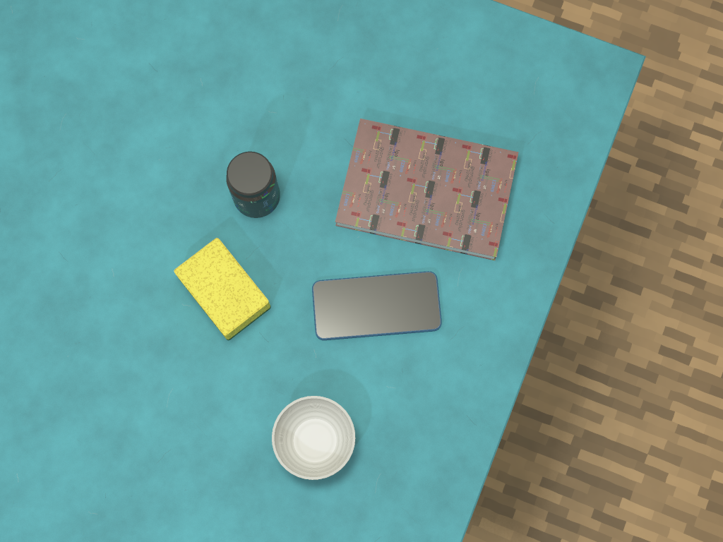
[INFO] the book long side (centimeters): 21
[INFO] width of the jar (centimeters): 6
[INFO] bigger object the sponge | the phone: phone
[INFO] depth at the book (centimeters): 158
[INFO] the book width, estimated (centimeters): 15
